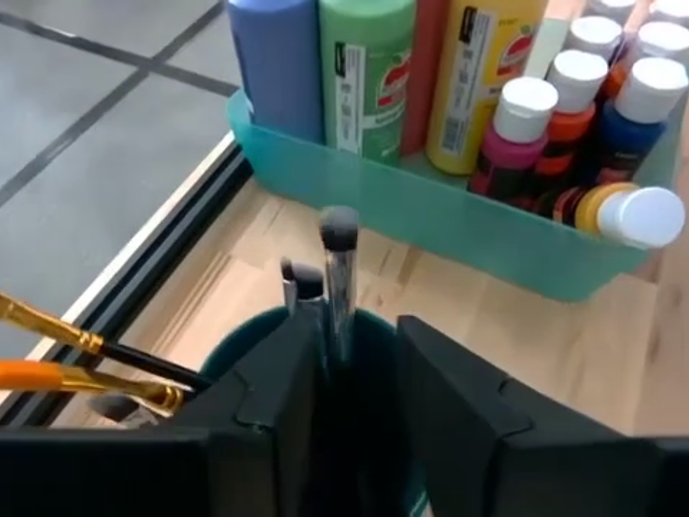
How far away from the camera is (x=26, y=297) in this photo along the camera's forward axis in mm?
1243

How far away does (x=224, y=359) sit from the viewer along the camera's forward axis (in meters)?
0.157

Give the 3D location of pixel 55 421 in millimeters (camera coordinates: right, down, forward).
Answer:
(-160, 90, 244)

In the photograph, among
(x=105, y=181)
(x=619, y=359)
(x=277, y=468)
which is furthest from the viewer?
(x=105, y=181)

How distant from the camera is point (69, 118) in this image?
1671 millimetres

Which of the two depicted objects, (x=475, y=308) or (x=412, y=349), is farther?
(x=475, y=308)

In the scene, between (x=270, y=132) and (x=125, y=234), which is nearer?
(x=270, y=132)

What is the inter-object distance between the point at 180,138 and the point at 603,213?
5.200ft

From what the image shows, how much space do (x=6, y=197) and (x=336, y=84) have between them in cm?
164.9

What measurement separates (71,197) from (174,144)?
1.244 feet

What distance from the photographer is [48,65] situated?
187.2cm

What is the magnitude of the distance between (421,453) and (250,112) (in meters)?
0.243

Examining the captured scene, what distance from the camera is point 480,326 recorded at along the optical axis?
276mm

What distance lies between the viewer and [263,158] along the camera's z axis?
305 millimetres

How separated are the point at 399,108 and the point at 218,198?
0.450ft

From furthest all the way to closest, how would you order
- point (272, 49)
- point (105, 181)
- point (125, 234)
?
point (105, 181)
point (125, 234)
point (272, 49)

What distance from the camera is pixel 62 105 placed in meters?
1.716

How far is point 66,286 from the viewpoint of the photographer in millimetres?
1263

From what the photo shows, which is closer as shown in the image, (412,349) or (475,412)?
(475,412)

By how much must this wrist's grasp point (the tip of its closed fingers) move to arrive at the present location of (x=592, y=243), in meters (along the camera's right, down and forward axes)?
(0.117, -0.027, 0.122)

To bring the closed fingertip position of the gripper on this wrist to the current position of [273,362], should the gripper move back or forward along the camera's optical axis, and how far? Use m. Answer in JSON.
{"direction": "back", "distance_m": 0.031}

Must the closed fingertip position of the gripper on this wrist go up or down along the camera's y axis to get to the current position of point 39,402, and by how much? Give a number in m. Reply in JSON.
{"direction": "down", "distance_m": 0.059}

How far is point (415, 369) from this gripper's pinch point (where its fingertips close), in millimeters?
23

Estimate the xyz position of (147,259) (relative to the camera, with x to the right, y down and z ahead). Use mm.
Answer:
(-127, 0, 291)

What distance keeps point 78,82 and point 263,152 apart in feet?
6.293

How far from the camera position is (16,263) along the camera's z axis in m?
1.311

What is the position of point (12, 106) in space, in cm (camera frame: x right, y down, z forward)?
(-130.2, -59.4, 172.7)
